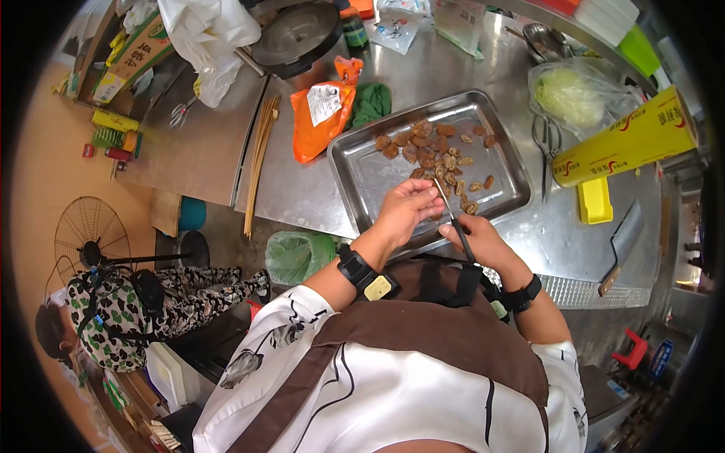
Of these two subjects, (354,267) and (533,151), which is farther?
(533,151)

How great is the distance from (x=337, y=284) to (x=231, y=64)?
0.76m

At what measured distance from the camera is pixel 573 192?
1.339 feet

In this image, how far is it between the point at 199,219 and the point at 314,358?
185.8 centimetres

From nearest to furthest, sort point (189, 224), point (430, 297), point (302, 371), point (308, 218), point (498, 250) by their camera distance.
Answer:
1. point (302, 371)
2. point (430, 297)
3. point (498, 250)
4. point (308, 218)
5. point (189, 224)

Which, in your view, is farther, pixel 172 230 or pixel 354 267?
pixel 172 230

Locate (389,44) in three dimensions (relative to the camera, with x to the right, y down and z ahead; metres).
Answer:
(0.069, -0.484, 0.507)

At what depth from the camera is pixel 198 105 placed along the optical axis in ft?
2.18

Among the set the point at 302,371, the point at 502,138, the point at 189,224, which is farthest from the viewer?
the point at 189,224

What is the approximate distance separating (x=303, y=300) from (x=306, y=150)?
0.35 m

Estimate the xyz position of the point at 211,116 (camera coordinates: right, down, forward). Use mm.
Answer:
(-547, -366, 638)

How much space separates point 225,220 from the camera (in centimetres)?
150.2

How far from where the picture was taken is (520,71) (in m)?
0.45

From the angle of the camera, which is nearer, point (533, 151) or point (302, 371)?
point (302, 371)

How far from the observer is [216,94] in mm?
578

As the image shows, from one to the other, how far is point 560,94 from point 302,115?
60.9cm

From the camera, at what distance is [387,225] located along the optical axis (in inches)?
13.16

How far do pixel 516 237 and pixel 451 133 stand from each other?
275mm

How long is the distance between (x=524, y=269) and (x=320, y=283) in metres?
0.31

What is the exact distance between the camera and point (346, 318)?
21.5cm

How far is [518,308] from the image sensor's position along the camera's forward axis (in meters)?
0.28

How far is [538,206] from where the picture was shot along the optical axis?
426 millimetres

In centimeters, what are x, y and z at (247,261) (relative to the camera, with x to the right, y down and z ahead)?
(-82.3, 29.6, 146.6)
